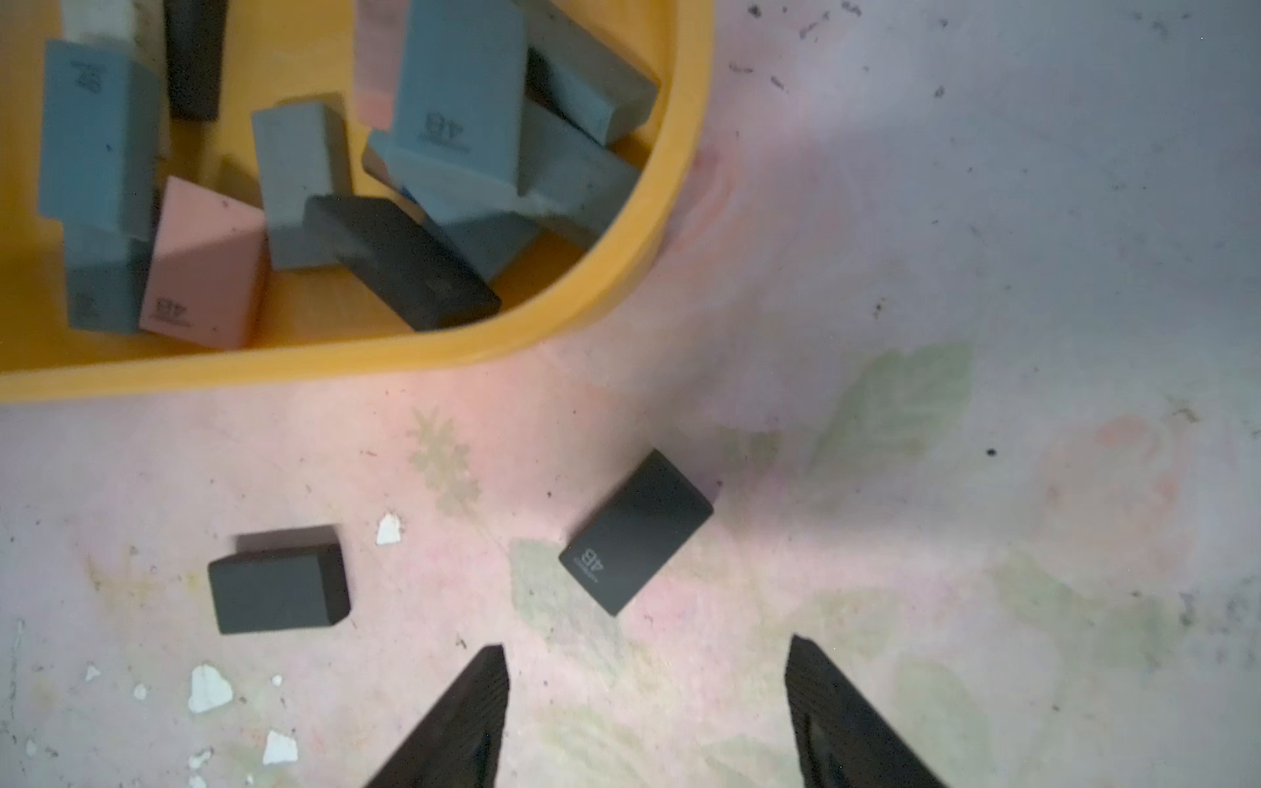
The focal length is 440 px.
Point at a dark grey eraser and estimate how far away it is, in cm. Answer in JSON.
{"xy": [654, 513], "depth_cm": 13.3}
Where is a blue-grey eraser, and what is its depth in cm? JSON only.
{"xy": [299, 132], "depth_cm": 13.4}
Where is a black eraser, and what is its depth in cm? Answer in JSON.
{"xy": [418, 277], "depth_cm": 11.3}
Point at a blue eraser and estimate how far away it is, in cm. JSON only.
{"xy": [462, 77], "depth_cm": 9.4}
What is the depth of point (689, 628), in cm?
14.3
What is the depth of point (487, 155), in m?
0.095
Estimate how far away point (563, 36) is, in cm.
11.7
